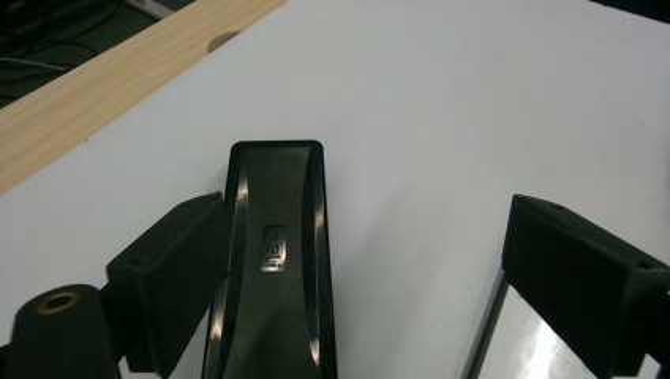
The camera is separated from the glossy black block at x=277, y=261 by 5.9 inches.
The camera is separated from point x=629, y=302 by 2.4 inches.
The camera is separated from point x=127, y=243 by 7.2 inches.
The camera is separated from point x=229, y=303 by 5.5 inches.
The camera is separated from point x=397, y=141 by 9.1 inches.
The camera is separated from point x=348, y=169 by 8.5 inches.
